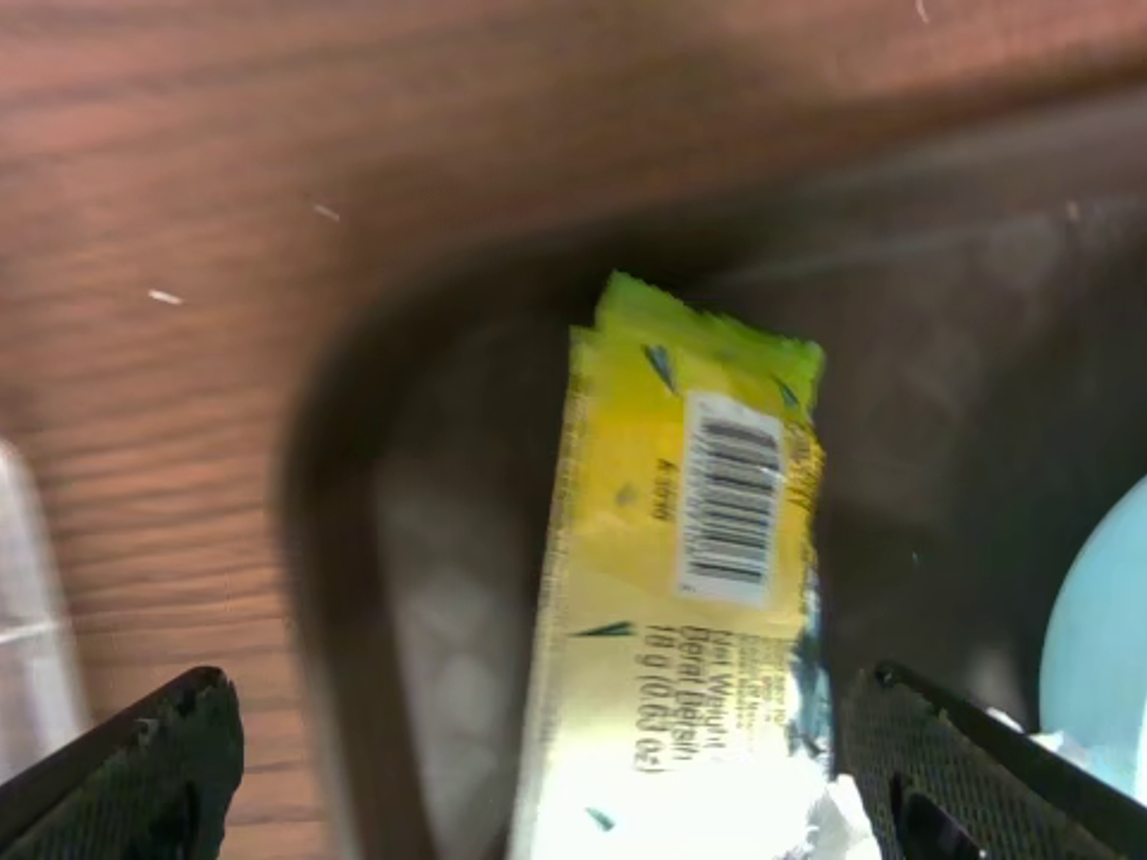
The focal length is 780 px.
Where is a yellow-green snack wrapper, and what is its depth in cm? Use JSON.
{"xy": [677, 715], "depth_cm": 11.6}
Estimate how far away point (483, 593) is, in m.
0.151
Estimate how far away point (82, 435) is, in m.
0.163
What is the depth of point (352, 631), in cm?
15.3
